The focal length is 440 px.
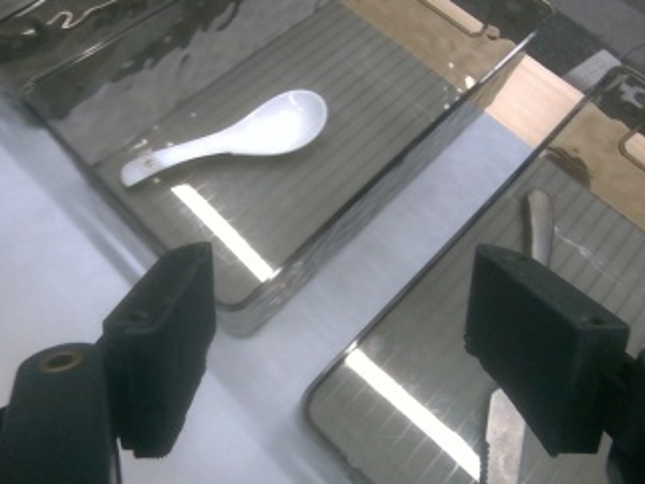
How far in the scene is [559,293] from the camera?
3.10 inches

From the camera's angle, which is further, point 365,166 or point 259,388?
point 365,166

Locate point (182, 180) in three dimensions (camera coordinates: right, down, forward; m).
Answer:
(-0.089, -0.039, 0.276)

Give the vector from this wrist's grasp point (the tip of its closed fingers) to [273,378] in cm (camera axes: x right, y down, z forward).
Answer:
(-3.1, 6.8, 12.7)

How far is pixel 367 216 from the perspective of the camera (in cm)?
26.3

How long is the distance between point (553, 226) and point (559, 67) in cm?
15.5

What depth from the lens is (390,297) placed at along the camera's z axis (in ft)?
0.867

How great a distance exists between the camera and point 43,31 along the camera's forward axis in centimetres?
23.2

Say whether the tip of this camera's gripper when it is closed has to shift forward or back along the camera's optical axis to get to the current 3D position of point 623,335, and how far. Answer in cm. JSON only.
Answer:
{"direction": "back", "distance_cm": 4.4}

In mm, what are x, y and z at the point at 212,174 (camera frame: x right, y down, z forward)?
(-71, -44, 280)

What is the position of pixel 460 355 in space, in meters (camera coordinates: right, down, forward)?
(0.079, 0.065, 0.254)

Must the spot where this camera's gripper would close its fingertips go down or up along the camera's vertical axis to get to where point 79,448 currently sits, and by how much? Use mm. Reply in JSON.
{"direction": "down", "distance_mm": 17}

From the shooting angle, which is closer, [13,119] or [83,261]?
[83,261]

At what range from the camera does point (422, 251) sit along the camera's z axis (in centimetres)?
27.8

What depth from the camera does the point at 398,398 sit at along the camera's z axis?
241 millimetres

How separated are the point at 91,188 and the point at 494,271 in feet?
0.841

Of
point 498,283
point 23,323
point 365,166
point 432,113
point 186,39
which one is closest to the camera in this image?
point 498,283

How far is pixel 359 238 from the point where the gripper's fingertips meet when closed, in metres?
0.165

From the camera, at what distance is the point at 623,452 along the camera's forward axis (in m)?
0.066

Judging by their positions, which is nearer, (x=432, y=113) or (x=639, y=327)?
(x=639, y=327)

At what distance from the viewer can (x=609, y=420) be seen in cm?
6.9

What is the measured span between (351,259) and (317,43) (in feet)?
0.570

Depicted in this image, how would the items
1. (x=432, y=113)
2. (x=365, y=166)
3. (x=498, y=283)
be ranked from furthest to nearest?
(x=432, y=113) > (x=365, y=166) > (x=498, y=283)

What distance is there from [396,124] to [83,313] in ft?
0.771

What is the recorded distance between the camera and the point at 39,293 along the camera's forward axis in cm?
24.1

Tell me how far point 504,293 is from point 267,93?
0.261 meters

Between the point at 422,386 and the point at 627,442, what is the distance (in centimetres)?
18.8
